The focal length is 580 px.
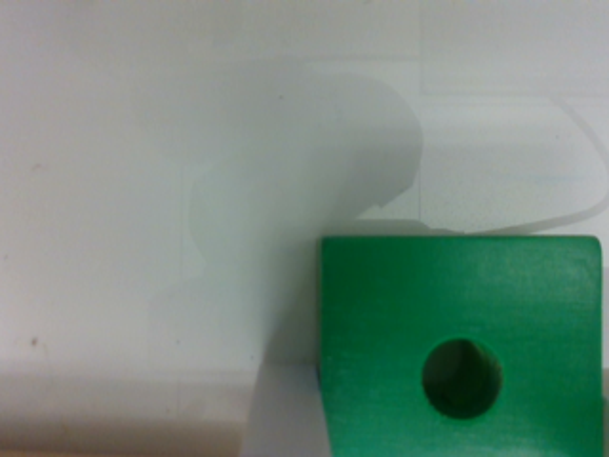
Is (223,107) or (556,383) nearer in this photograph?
(556,383)

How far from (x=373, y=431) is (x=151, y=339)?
0.063 m

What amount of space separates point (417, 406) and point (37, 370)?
0.314 feet

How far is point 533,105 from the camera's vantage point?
0.153 metres

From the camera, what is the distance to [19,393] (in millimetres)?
149

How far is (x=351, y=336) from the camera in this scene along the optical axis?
0.399 feet

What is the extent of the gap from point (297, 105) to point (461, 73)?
0.142 ft

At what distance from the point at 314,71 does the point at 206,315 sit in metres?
0.069

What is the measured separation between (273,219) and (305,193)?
11 millimetres

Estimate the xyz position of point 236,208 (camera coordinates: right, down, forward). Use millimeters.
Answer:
(-18, -5, 151)

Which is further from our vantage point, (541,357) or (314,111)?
(314,111)

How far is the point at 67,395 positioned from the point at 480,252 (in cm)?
10.7

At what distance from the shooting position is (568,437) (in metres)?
0.121

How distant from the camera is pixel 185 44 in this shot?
5.96 inches

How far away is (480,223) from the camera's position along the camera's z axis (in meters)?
0.152

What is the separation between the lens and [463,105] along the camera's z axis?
153 millimetres

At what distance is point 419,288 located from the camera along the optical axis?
0.398ft

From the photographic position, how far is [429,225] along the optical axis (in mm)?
152

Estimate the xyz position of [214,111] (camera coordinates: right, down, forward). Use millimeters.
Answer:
(-24, -30, 151)

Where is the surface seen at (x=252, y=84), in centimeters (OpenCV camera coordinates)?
(-1.4, -3.7, 15.2)

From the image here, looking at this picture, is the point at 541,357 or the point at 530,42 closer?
the point at 541,357
